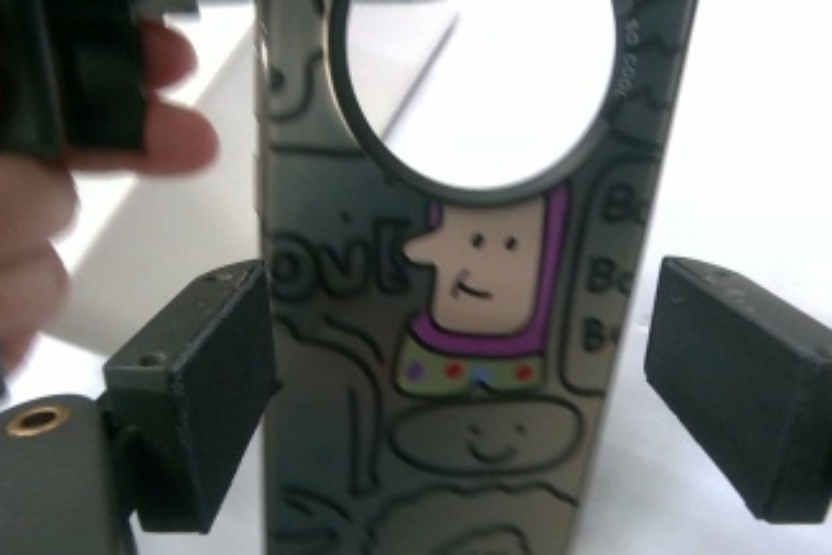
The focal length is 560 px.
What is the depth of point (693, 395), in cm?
9.2
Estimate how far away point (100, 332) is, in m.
0.223
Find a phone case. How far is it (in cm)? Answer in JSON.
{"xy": [436, 413], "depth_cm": 12.3}
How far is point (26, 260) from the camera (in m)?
0.118
